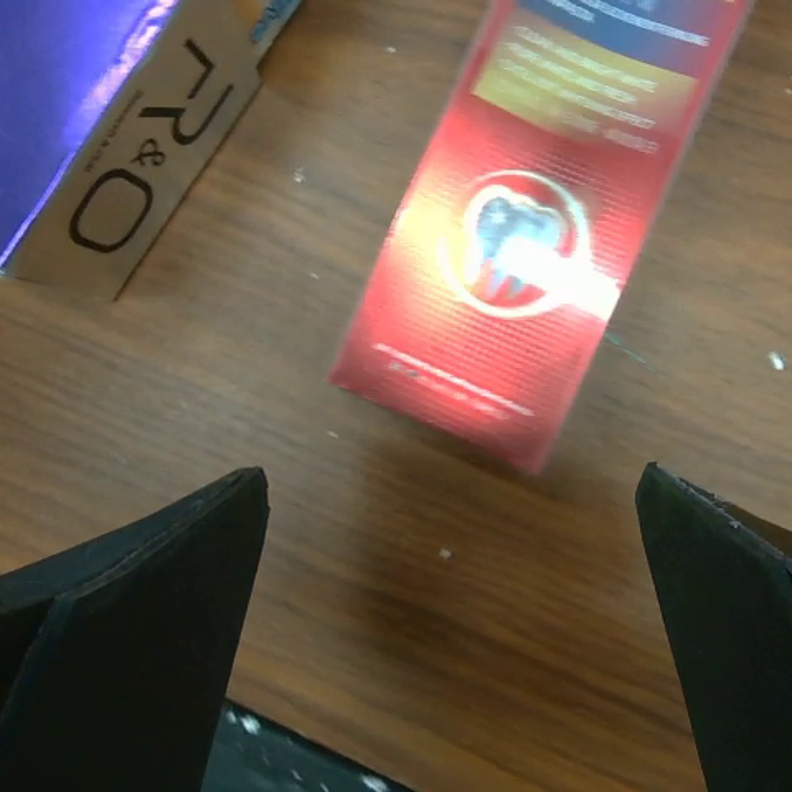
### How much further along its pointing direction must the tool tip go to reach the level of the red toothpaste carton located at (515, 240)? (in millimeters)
45 mm more.

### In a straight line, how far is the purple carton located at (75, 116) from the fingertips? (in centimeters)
Around 12.5 cm to the purple carton located at (75, 116).

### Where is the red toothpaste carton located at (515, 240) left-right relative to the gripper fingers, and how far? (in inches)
About 0.6 in right.

